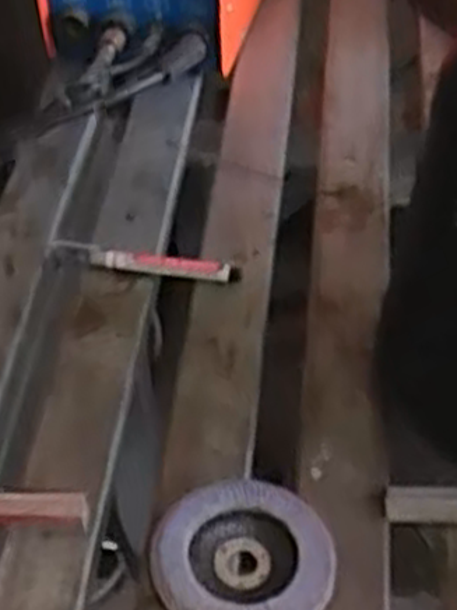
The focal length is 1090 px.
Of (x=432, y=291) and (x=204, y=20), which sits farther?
(x=204, y=20)

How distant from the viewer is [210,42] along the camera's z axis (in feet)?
2.693

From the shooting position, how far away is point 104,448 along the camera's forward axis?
2.023 feet

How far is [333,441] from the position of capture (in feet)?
2.022

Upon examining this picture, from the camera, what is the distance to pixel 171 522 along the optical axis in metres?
0.563

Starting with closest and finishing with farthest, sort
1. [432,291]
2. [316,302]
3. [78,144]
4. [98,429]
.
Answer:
[432,291] < [98,429] < [316,302] < [78,144]

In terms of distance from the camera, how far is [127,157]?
796 mm

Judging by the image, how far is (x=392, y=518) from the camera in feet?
1.890

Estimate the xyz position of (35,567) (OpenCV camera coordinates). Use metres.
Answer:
(-0.099, 0.134, 0.563)

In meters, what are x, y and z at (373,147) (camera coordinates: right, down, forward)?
(0.103, -0.113, 0.784)

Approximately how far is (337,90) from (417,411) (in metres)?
0.325

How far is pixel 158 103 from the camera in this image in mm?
800

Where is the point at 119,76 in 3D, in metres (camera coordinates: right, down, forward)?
(-0.081, -0.171, 0.803)

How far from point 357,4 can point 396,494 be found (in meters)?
0.485

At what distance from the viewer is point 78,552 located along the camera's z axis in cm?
56.6

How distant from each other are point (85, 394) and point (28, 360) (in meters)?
0.085

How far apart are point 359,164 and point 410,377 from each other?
218 millimetres

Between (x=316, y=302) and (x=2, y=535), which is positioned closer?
(x=2, y=535)

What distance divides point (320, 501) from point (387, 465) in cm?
4.2

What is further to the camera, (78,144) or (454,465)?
(78,144)

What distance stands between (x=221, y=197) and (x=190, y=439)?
0.192 metres

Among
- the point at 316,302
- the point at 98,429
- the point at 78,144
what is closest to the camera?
the point at 98,429

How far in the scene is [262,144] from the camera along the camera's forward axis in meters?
0.779
